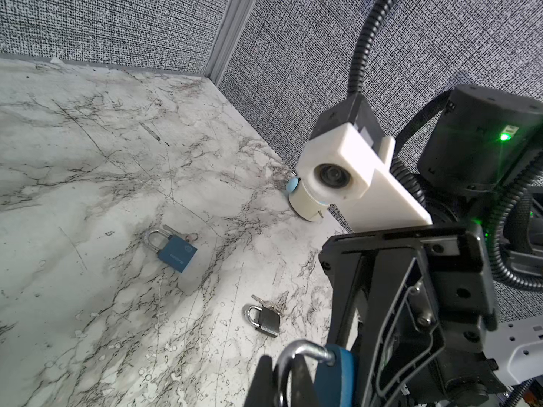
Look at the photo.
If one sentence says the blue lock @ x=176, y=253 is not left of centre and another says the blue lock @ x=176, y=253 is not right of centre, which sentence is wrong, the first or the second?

the first

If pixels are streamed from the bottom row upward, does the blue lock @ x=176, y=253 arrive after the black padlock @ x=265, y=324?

yes

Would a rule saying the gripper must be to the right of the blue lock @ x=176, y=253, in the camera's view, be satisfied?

yes

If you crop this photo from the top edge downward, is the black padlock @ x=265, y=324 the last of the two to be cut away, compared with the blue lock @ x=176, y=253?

yes

